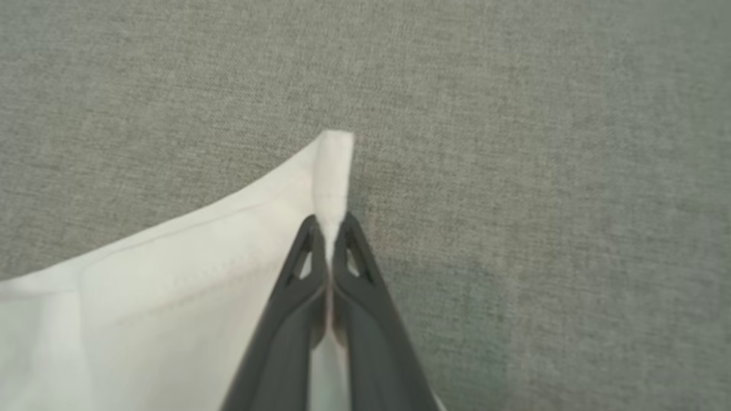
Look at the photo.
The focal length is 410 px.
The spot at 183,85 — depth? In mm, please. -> It's roughly 125 mm from the lens.
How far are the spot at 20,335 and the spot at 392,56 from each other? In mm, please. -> 136 mm or so.
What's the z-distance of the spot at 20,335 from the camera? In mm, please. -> That's 100 mm.
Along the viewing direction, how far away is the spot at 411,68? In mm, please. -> I'd say 132 mm.
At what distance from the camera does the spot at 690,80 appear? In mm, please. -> Maybe 137 mm.
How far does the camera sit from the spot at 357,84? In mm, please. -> Depth: 129 mm.
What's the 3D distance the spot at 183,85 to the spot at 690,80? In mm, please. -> Roughly 159 mm.
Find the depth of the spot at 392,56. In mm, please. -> Looks like 134 mm.
